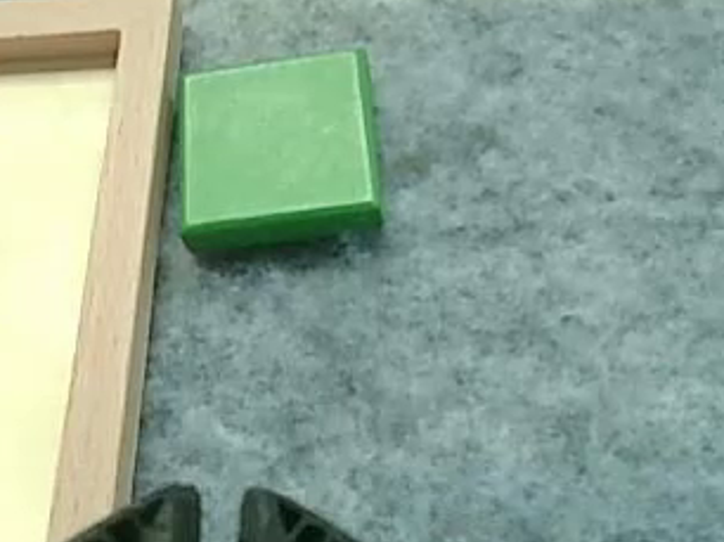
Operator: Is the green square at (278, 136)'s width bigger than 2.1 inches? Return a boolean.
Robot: false
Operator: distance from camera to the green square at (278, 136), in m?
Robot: approx. 0.188 meters
